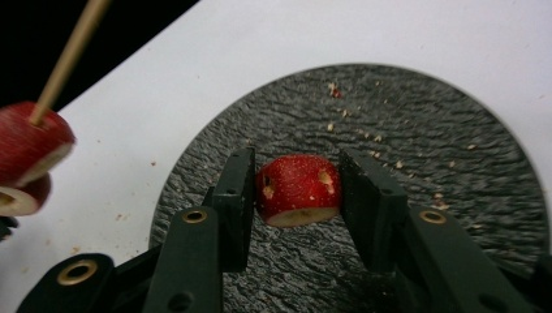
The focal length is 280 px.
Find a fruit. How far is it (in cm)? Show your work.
Position in the image: (297, 183)
Edge pixels: (257, 192), (340, 187)
Size in pixels = √((340 − 257)² + (192 − 187)²) = 83 px
Actual size ≈ 2.8 cm
Depth = focal length × actual size ÷ size in pixels = 280 × 2.8 ÷ 83 = 9.4 cm
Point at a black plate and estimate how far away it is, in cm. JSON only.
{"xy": [402, 118], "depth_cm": 17.4}
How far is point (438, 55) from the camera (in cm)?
21.5
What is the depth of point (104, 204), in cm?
25.0
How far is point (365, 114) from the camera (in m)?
0.188
